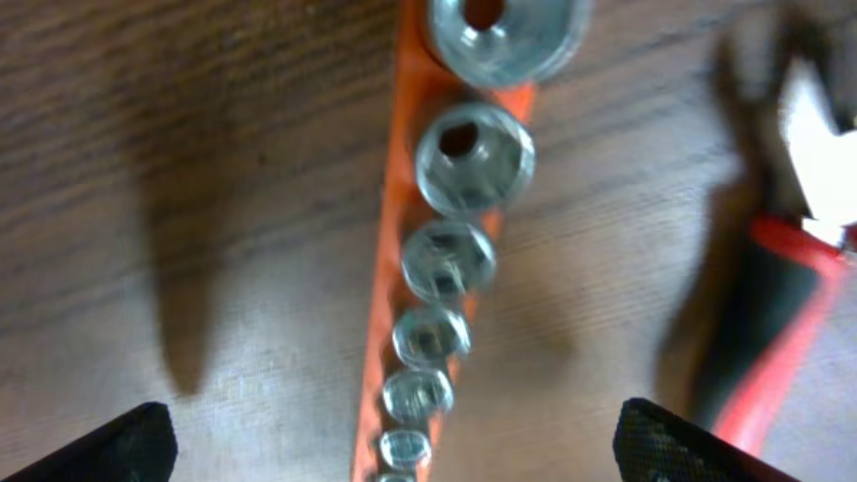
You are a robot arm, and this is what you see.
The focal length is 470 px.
tell me up or down in the wrist image to point at the orange bit holder at (427, 84)
A) up B) down
A) up
the depth at the orange bit holder at (427, 84)?
A) 3.1 cm B) 5.8 cm
B) 5.8 cm
how much to nudge the hand left or right for the orange bit holder at (427, 84)
Right: 0.5 cm
